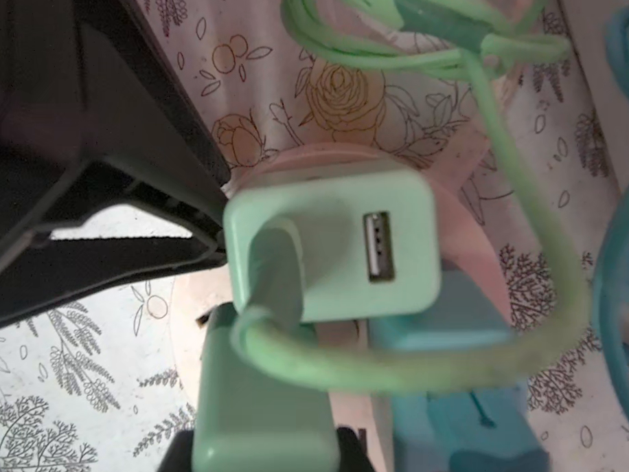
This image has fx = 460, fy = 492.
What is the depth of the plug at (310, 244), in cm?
8.5
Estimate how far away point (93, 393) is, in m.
0.180
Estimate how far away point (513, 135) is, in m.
0.150
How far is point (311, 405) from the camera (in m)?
0.081
